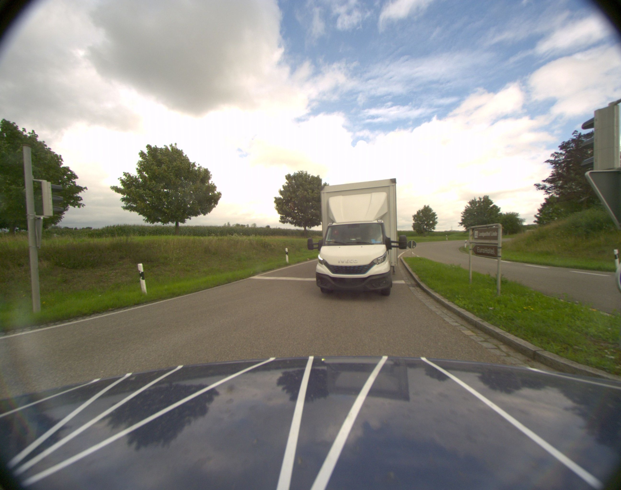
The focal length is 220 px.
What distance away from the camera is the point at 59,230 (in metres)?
31.8

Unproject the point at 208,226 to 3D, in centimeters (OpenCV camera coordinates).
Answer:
(-1703, -337, 3588)

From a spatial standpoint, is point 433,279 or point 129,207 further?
point 129,207

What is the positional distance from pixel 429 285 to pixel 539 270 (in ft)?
32.2

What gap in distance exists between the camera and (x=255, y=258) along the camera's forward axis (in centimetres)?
1554

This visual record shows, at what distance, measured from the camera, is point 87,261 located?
27.6 ft

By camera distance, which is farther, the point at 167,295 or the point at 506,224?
the point at 506,224

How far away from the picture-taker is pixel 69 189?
463 inches

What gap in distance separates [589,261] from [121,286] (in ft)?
85.4

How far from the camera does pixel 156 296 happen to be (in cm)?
678

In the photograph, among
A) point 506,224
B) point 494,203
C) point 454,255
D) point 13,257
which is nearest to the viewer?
point 13,257

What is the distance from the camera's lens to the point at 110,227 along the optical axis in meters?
27.9

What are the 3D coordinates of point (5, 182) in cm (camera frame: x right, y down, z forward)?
(-1503, -318, 1071)

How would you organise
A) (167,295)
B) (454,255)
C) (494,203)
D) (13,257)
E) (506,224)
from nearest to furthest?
(167,295), (13,257), (454,255), (494,203), (506,224)

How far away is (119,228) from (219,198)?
603 inches

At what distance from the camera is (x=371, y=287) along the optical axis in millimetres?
5762

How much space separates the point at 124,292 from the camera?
7.79 metres

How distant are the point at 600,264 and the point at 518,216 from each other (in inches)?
3018

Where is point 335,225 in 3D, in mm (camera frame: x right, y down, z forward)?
(815, -789, 7647)

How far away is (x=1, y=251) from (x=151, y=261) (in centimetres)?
409

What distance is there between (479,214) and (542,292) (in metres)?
66.7

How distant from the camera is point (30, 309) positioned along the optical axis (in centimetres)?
503

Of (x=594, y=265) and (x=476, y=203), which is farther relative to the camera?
(x=476, y=203)
